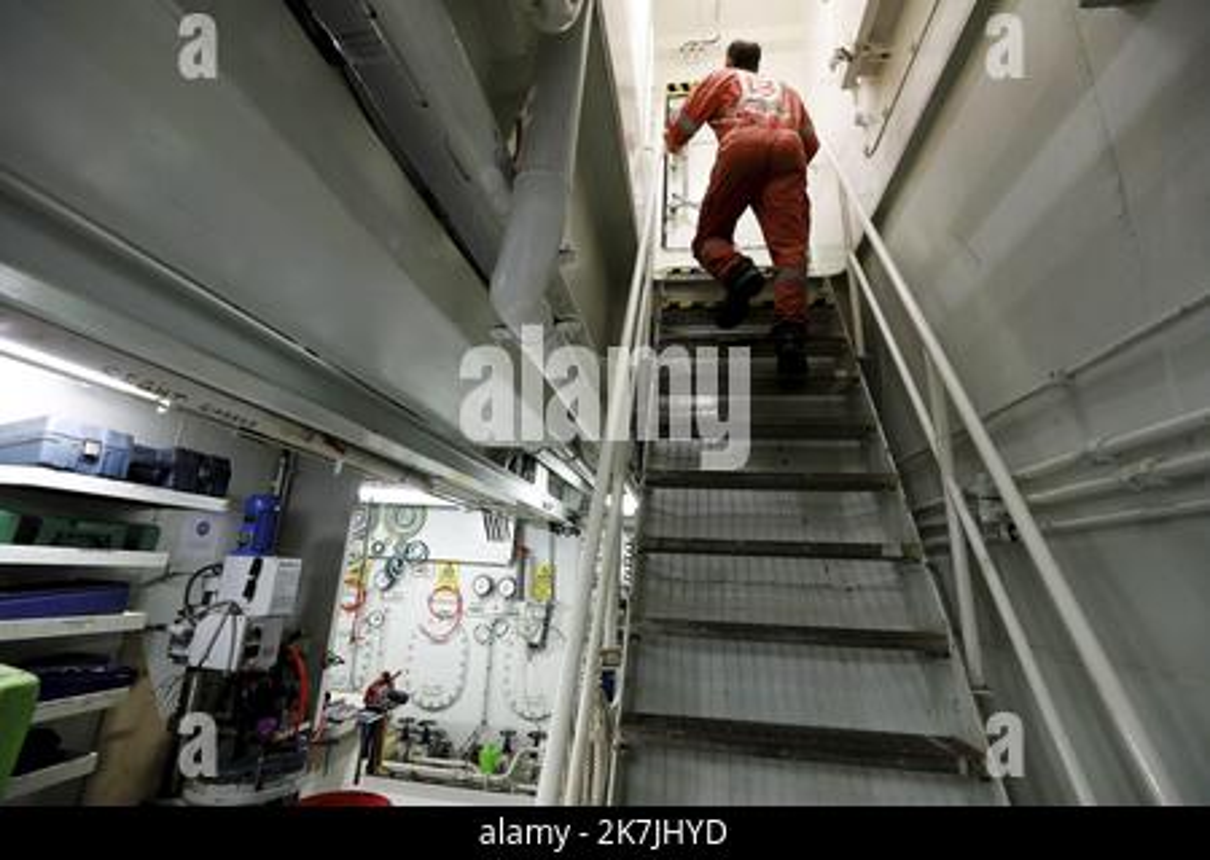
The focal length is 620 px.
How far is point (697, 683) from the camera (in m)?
1.727
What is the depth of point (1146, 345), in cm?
127.3
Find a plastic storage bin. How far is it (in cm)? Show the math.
Position in the image: (79, 675)
Edges: (25, 670), (135, 675)
Size in pixels = sqrt((135 - 25)**2 + (675 - 670)**2) = 110 px
Physical size ~ 45.4 cm
Depth = focal length * physical size / size in pixels = 620 * 45.4 / 110 = 255.9 cm
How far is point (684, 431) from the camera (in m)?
2.514
